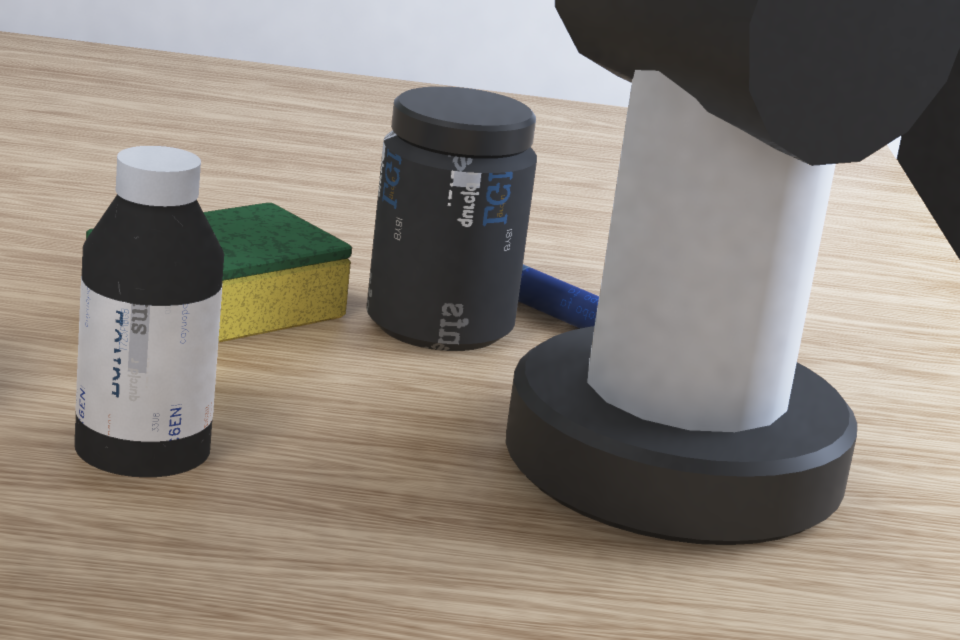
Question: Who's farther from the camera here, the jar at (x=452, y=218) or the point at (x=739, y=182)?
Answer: The jar at (x=452, y=218) is further.

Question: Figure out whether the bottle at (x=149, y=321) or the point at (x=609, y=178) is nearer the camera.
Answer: It looks like the bottle at (x=149, y=321) is nearer.

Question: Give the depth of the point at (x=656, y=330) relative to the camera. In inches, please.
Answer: Close to 27.8 inches.

